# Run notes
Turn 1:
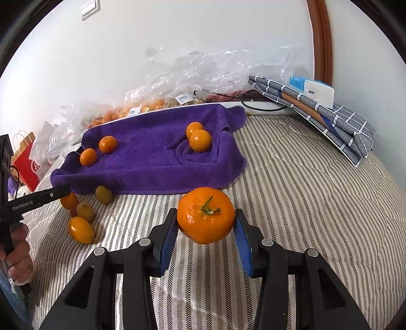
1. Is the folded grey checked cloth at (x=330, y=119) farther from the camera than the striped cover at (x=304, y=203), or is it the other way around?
the folded grey checked cloth
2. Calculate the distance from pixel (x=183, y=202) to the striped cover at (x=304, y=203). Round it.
13cm
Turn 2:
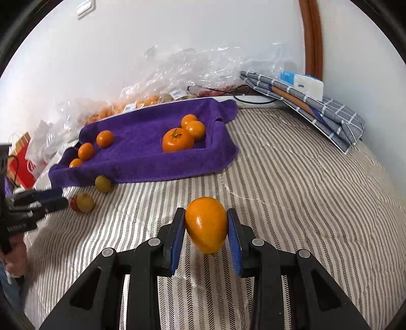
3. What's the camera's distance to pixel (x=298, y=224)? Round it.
13cm
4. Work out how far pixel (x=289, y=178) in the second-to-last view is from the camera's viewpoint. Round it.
18cm
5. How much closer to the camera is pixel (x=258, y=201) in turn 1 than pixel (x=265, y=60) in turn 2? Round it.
22cm
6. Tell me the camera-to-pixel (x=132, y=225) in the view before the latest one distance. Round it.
16cm
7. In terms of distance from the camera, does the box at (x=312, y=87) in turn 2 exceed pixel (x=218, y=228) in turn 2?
yes
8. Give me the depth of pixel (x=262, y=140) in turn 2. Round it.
24cm
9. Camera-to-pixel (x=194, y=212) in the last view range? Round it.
10cm
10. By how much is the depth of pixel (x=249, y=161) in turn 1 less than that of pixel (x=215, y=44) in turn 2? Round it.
16cm
